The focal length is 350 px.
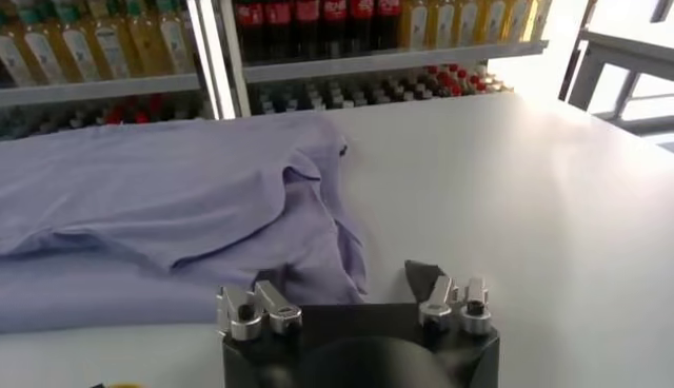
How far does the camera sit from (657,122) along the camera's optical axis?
84.39 inches

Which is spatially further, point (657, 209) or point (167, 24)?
point (167, 24)

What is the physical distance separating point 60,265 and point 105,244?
3.1 cm

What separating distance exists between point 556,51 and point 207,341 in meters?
1.247

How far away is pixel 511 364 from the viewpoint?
0.177 meters

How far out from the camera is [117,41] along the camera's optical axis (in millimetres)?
824

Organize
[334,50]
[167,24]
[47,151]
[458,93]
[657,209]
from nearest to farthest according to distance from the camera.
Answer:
[657,209], [47,151], [167,24], [334,50], [458,93]

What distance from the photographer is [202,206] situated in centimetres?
27.8

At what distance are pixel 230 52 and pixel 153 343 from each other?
0.792 metres

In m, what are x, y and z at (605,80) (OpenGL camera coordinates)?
(1.507, 0.670, -1.975)

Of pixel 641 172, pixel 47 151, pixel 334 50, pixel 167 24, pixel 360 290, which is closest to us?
pixel 360 290

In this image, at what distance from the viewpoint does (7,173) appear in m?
0.343

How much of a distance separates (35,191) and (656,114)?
2.937 metres

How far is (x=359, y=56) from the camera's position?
93.8 cm

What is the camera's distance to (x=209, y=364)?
0.585 ft

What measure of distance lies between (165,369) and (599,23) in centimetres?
117.8

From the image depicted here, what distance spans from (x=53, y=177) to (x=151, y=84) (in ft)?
2.049

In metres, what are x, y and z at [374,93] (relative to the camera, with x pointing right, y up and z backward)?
(0.108, 0.341, -1.134)

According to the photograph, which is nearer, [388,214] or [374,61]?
[388,214]

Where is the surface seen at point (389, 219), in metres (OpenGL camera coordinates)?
(0.037, -0.017, -0.273)

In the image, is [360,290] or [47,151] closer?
[360,290]

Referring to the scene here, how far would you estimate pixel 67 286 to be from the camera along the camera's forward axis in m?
0.223

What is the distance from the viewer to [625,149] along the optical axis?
35.4 centimetres
